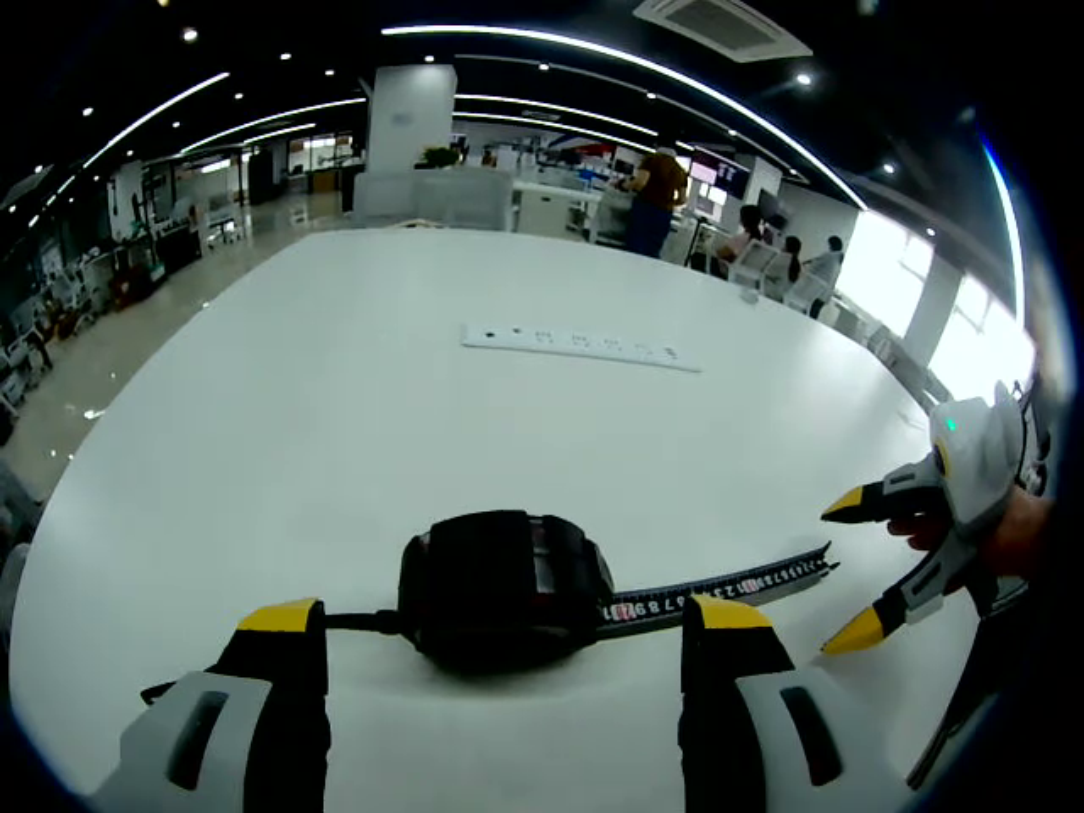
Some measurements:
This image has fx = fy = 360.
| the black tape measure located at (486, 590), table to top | 8.5 cm. |
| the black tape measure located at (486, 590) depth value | 10.8 cm. |
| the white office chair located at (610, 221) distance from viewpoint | 275.8 cm. |
